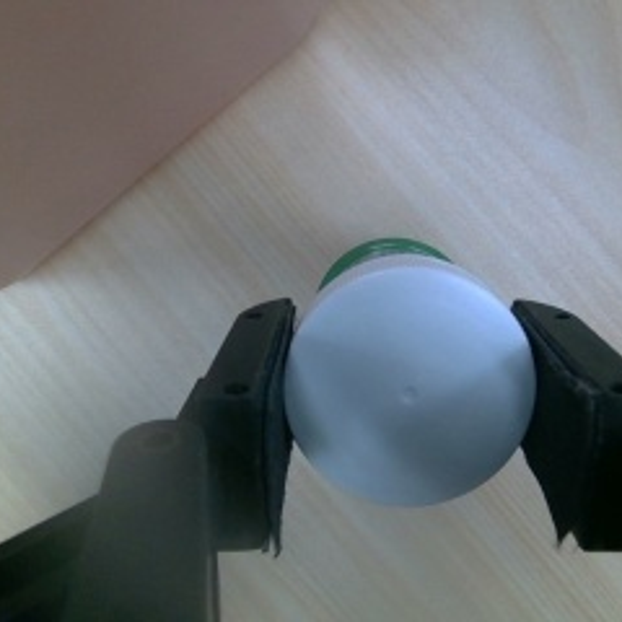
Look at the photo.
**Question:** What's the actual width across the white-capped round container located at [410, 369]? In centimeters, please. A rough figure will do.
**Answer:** About 4 cm, judging by the image.

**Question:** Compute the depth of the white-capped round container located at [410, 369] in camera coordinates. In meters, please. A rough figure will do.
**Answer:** Looks like 0.08 m.

